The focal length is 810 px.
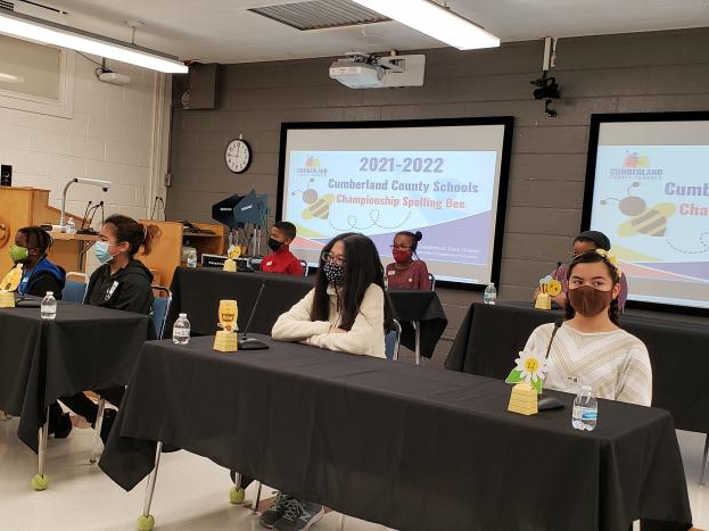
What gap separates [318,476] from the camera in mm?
2427

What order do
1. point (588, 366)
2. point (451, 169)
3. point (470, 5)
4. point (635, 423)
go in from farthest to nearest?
point (451, 169), point (470, 5), point (588, 366), point (635, 423)

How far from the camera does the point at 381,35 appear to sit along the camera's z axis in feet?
21.3

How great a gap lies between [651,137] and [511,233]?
4.19ft

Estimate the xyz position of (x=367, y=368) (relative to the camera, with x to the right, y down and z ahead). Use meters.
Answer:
(0.04, 0.34, 2.65)

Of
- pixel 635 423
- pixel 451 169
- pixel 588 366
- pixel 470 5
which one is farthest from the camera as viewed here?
pixel 451 169

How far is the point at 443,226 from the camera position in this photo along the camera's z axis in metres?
6.87

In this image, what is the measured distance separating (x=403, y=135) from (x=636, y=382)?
485cm

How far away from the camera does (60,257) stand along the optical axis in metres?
6.49

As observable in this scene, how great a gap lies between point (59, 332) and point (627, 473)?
7.51ft

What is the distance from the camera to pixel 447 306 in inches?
267

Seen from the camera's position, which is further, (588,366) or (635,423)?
(588,366)

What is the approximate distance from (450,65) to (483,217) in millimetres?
1318

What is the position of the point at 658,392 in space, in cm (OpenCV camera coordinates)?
(151, 63, 403)

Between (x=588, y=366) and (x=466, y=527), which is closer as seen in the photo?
(x=466, y=527)

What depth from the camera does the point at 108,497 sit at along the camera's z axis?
3.30m

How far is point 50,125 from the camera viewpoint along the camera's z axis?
733cm

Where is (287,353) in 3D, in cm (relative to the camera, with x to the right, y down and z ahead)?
(-24, 31, 288)

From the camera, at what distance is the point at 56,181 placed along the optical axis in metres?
7.41

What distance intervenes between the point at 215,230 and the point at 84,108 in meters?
1.70

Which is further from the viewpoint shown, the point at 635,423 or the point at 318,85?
the point at 318,85

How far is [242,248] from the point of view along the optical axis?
24.4 ft

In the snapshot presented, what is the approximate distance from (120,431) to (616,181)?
4377 millimetres
